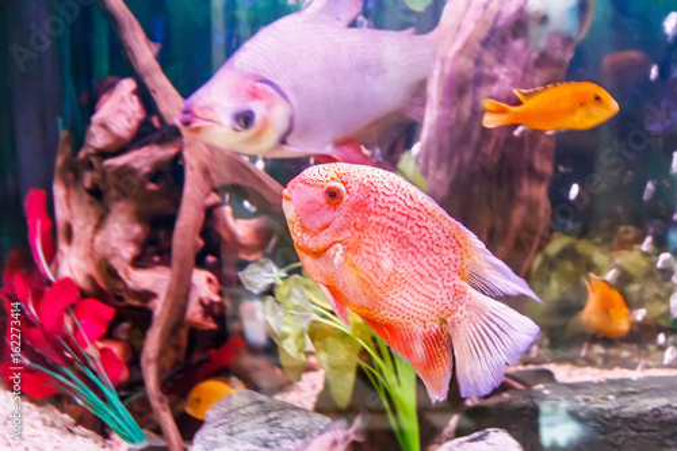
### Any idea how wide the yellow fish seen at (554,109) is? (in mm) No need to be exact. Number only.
31

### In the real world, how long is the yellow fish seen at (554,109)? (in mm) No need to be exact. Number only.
88

